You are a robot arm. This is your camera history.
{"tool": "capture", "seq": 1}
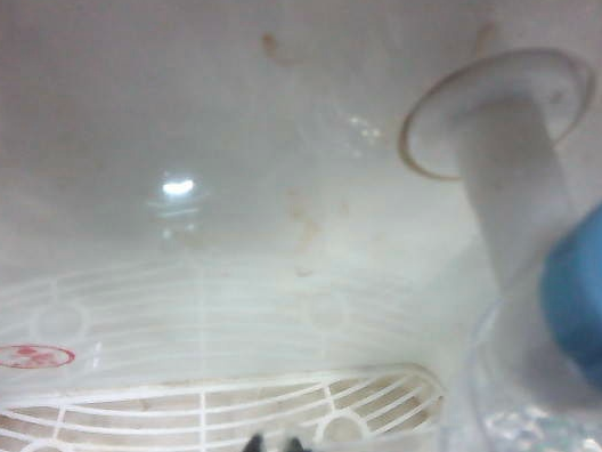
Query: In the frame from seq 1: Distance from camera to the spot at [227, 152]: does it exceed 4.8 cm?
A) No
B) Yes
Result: B
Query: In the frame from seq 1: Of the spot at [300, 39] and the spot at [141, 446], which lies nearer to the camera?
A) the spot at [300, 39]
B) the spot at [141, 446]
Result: A
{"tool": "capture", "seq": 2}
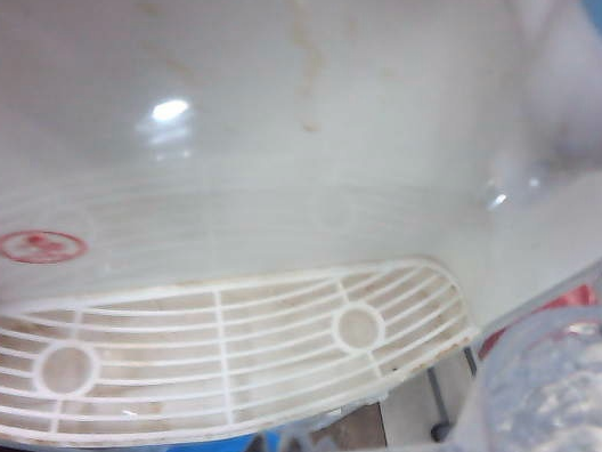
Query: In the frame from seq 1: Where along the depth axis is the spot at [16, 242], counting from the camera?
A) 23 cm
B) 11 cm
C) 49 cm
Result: B
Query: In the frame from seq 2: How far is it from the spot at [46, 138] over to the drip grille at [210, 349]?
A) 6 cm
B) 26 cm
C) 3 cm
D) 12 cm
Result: D
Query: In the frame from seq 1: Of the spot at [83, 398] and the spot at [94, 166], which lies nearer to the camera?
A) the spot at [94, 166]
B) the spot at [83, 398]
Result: A
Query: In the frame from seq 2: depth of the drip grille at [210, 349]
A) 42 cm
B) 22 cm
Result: B
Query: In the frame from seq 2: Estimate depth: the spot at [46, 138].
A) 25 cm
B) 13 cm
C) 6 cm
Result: B
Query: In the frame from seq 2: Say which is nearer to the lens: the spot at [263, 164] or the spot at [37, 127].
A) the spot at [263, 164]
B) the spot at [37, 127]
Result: B
